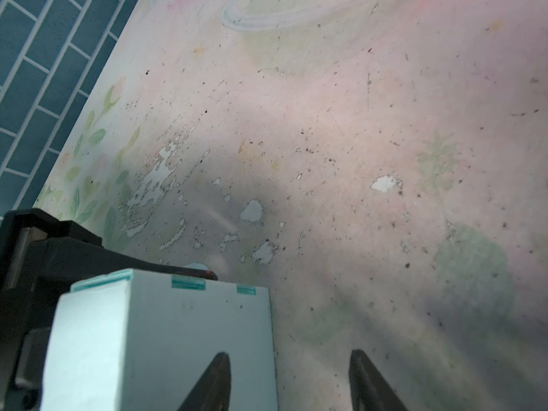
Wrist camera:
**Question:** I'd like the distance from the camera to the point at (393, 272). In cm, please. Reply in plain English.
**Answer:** Relative to the camera, the point at (393, 272) sits at a depth of 13.9 cm.

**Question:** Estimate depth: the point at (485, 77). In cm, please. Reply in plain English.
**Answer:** Along the camera's viewing axis, the point at (485, 77) is 14.4 cm out.

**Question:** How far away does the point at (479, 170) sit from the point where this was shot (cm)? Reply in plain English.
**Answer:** In camera coordinates, the point at (479, 170) has a depth of 13.2 cm.

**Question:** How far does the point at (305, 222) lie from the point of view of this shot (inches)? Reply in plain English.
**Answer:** The point at (305, 222) is at a depth of 7.0 in.

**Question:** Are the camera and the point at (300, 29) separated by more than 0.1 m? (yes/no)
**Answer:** yes

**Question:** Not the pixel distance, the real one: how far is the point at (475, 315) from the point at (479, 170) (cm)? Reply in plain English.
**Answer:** distance from the point at (475, 315) to the point at (479, 170) is roughly 7.0 cm

